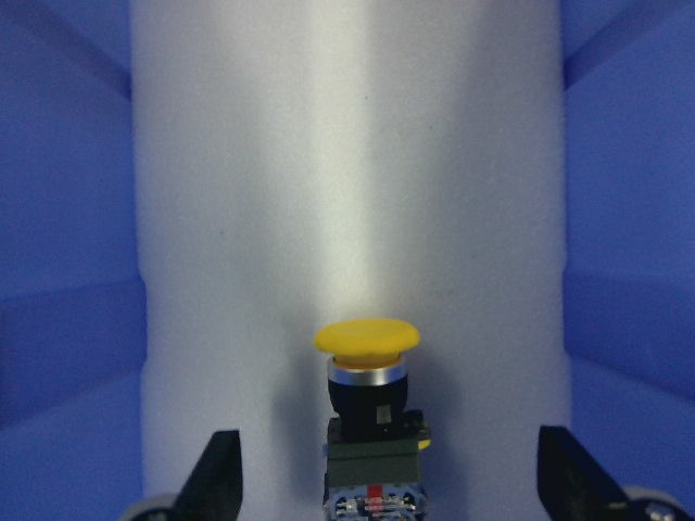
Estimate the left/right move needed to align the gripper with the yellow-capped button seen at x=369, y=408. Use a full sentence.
To line the gripper up with the yellow-capped button seen at x=369, y=408, it needs to move 0.5 cm to the left.
